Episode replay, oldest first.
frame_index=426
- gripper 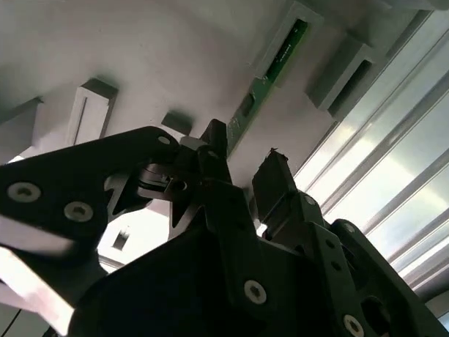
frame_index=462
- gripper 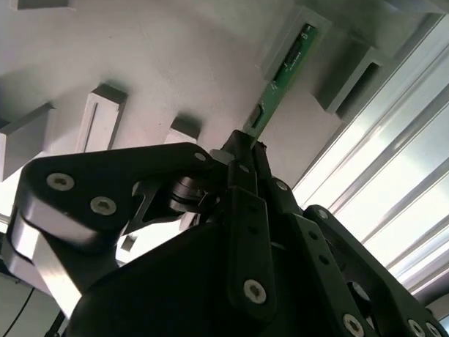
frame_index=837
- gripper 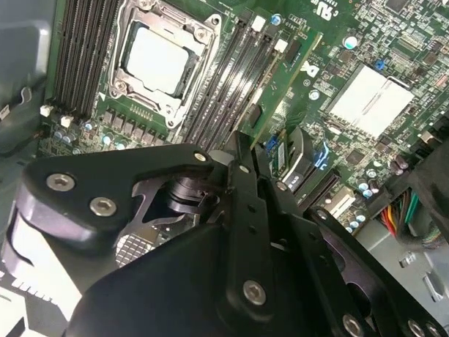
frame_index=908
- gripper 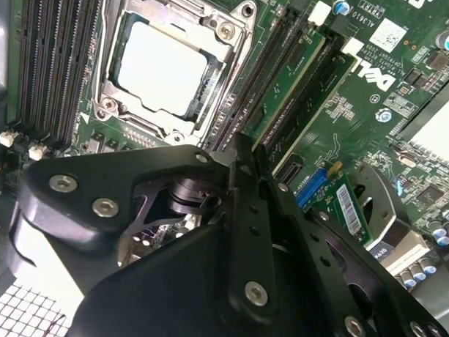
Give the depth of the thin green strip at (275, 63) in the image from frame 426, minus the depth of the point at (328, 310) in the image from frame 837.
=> 70 mm.
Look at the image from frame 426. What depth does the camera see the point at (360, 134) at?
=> About 181 mm.
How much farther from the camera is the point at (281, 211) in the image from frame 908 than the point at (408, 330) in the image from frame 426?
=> 29 mm.
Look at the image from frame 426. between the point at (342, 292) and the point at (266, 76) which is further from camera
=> The point at (266, 76).
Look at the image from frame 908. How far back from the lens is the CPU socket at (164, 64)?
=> About 156 mm.
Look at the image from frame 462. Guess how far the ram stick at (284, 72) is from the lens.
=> About 140 mm.
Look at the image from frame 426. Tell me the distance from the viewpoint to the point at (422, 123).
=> About 175 mm.
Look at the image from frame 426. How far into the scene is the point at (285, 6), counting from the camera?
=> About 138 mm.
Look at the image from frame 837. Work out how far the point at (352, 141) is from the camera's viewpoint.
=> About 241 mm.
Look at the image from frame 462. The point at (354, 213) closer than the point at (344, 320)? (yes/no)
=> No.
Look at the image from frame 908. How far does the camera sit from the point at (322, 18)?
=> About 124 mm.
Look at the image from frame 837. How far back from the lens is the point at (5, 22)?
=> About 195 mm.
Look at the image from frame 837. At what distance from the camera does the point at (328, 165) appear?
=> About 257 mm.
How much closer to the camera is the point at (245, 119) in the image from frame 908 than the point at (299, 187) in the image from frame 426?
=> 32 mm.
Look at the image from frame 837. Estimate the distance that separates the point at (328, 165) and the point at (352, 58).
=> About 92 mm.
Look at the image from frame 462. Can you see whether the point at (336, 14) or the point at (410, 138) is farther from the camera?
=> The point at (410, 138).
